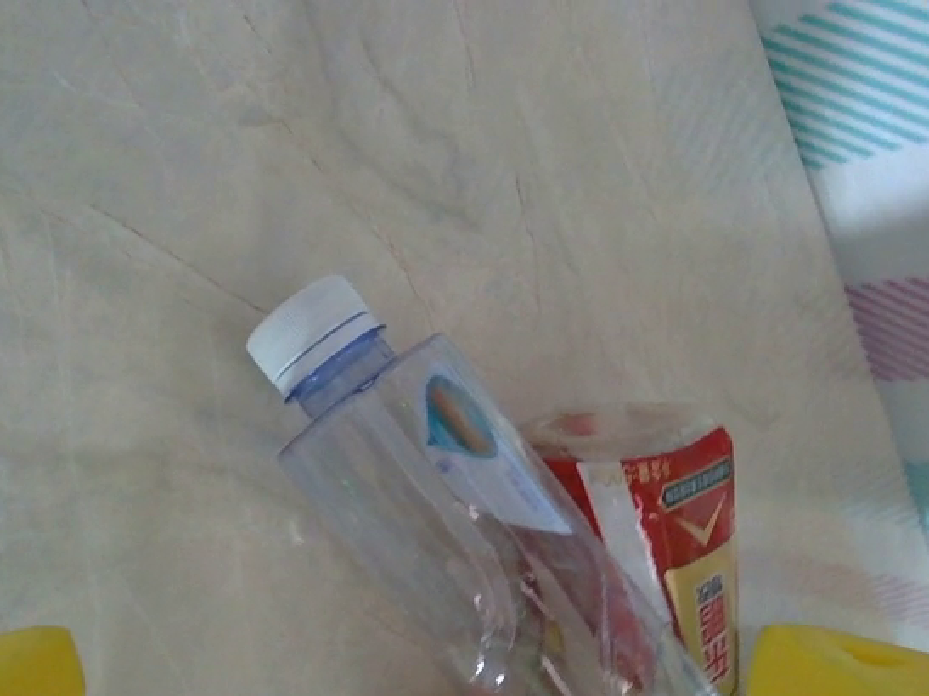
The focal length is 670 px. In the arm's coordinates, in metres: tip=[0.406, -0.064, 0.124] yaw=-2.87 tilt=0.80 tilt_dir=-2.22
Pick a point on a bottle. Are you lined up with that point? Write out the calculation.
Bottle: pixel (408, 459)
Spot straight below the gripper: (158, 546)
Offset right in the picture ≈ 0.044 m
Offset up in the picture ≈ 0.023 m
Picture right, in the arm's axes = (cos(yaw), sin(yaw)) = (cos(-2.87), sin(-2.87)) = (-0.963, -0.268)
Picture up, in the arm's axes = (-sin(yaw), cos(yaw)) = (0.268, -0.963)
Move = offset right · picture right + offset up · picture up = 0.044 · (-0.963, -0.268) + 0.023 · (0.268, -0.963) = (-0.036, -0.034) m
Target = tip + move = (0.406, -0.064) + (-0.036, -0.034) = (0.370, -0.098) m
Length of the move = √((-0.036)² + (-0.034)²) = 0.050 m
Lined up (within 0.02 m)? 0.050 ≥ 0.02, so no
